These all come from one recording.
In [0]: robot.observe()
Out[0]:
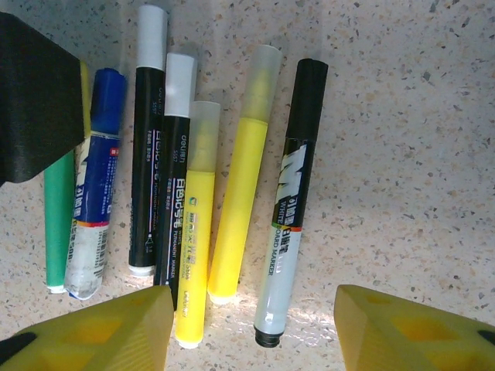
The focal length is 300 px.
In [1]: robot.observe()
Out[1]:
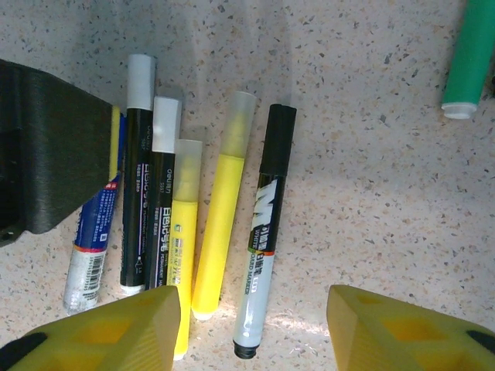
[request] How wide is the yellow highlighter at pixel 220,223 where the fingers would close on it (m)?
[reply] 0.015 meters
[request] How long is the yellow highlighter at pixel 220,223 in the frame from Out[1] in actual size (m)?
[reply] 0.133 meters
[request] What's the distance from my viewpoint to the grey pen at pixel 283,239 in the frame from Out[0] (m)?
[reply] 0.148 meters
